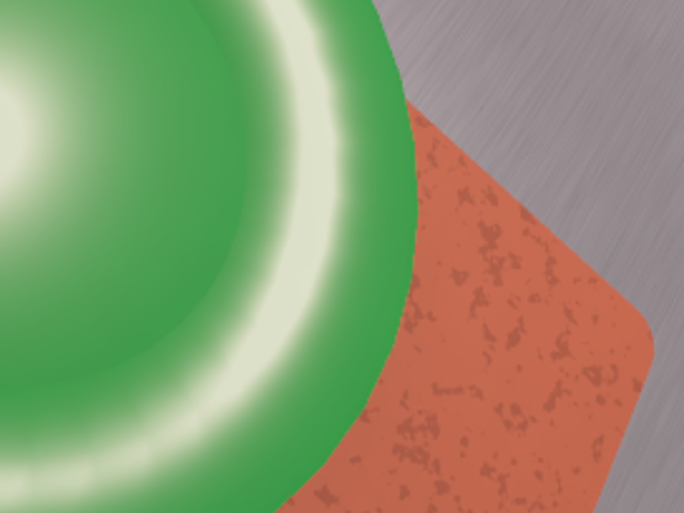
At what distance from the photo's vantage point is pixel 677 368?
0.420 metres

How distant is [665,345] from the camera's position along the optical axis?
0.419 metres

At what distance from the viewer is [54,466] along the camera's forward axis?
27.4 centimetres

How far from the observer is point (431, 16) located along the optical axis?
0.400 m

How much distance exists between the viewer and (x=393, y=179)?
35.1cm

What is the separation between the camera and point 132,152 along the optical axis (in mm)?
316

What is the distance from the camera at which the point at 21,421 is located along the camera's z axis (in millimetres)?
276
